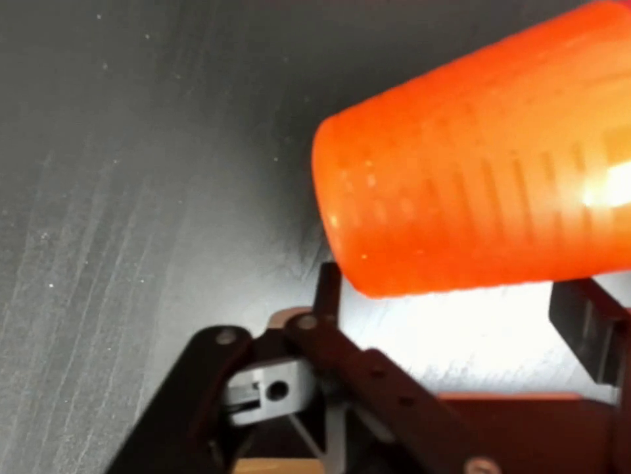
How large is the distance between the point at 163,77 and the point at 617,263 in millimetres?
152

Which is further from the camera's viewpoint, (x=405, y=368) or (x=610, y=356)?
(x=405, y=368)

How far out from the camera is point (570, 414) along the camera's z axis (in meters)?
0.087

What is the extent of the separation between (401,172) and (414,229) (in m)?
0.014

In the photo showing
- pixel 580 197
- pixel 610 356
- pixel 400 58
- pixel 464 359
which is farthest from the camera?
pixel 464 359

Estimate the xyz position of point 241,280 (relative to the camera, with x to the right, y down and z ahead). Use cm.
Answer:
(-2.8, 1.6, 18.5)

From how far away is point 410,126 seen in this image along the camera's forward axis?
0.113 m

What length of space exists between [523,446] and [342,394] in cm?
3.3

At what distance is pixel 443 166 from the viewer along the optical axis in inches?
4.28

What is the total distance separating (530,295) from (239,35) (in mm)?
143

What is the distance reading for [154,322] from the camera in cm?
19.0

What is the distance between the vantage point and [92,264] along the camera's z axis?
0.610 ft

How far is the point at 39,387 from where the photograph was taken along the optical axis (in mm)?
196

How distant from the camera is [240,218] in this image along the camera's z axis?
0.180 metres

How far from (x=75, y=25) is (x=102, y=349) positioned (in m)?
0.116

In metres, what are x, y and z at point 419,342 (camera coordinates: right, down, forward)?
(0.041, 0.042, 0.187)

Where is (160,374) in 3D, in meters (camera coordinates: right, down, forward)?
(-0.060, 0.053, 0.194)

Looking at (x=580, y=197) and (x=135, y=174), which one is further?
(x=135, y=174)

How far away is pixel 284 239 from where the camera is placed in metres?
0.181

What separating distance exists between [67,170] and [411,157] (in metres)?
0.129

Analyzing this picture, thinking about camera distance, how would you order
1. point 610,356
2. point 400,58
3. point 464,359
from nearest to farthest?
point 610,356 < point 400,58 < point 464,359

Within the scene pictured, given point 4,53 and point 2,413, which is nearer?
point 4,53

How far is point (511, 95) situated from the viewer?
0.103m
